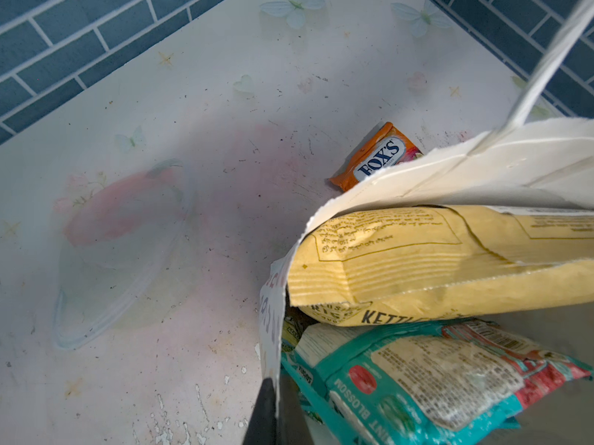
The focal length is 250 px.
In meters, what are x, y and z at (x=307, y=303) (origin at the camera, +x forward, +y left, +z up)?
(0.095, -0.004, -0.030)

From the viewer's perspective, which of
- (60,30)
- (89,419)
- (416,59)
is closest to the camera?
(89,419)

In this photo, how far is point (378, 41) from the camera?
49.0 centimetres

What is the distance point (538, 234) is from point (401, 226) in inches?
2.40

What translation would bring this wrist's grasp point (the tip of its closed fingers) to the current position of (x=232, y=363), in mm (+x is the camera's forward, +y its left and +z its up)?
(212, 74, -111)

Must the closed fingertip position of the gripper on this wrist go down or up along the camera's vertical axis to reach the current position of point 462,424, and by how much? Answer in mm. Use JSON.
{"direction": "down", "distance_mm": 23}

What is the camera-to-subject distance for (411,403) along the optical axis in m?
0.112

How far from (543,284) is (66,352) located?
45.0 centimetres

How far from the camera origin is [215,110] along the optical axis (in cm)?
40.4

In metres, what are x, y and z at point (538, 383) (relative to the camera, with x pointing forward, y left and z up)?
(0.128, -0.117, -0.074)

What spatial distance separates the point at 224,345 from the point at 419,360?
0.249 m

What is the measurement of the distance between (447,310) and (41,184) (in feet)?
1.632

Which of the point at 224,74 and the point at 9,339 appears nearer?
the point at 9,339

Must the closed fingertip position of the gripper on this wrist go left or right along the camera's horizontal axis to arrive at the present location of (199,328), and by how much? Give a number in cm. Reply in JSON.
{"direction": "left", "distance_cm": 12.0}

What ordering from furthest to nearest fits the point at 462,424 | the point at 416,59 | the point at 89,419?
the point at 416,59
the point at 89,419
the point at 462,424

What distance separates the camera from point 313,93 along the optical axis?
43.8 centimetres

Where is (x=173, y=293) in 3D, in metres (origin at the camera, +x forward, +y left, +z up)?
(0.315, 0.167, -0.089)

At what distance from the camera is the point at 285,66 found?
0.447 meters

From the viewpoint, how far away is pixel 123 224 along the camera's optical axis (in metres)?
0.332

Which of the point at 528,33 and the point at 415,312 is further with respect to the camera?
the point at 528,33

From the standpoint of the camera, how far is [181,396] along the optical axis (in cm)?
28.2

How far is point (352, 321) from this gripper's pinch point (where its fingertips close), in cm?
6.8

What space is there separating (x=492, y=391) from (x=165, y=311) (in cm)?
32.7

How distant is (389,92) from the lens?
460mm

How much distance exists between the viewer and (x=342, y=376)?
131mm

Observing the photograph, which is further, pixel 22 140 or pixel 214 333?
pixel 22 140

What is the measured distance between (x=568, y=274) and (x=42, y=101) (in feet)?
2.002
